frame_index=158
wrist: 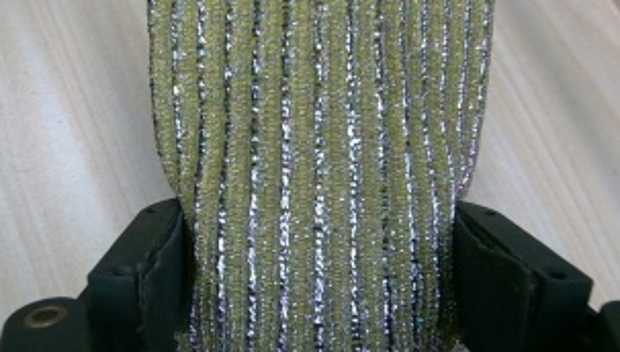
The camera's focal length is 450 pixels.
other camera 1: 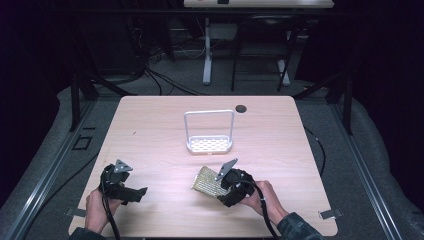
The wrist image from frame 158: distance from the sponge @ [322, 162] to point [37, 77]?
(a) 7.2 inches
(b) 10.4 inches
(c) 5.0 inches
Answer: (c)
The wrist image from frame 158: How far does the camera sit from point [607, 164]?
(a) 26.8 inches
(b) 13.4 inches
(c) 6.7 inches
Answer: (c)
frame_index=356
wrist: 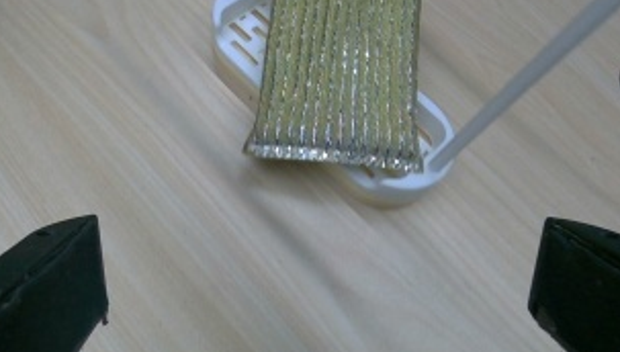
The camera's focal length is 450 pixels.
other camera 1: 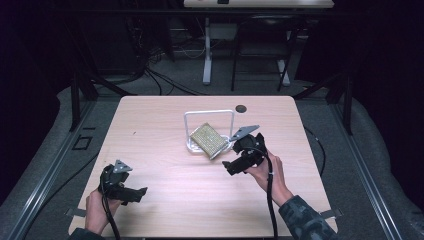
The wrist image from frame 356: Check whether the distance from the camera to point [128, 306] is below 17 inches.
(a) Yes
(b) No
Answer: (a)
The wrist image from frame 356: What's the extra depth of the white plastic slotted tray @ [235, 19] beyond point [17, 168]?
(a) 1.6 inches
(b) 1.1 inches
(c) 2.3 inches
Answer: (a)
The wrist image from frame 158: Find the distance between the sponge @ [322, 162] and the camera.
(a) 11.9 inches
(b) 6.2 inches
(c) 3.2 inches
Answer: (c)
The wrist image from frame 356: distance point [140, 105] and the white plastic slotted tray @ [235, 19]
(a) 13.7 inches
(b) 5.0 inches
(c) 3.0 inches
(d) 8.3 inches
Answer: (c)
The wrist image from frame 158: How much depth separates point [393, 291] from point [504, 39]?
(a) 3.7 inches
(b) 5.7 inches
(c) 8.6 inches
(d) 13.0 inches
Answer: (a)
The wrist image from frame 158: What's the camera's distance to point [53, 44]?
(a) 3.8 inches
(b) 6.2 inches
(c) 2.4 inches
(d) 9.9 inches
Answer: (b)
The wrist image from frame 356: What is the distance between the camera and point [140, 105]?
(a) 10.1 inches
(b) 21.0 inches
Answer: (a)
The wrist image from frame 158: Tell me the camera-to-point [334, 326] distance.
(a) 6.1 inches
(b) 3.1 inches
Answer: (b)
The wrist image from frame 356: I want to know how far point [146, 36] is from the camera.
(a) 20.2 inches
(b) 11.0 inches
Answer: (b)
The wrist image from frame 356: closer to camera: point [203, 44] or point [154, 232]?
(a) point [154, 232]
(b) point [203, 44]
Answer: (a)
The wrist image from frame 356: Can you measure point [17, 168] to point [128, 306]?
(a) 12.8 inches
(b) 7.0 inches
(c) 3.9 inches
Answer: (c)
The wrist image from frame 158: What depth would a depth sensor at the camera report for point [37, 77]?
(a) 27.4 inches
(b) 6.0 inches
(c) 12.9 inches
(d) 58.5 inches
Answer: (b)
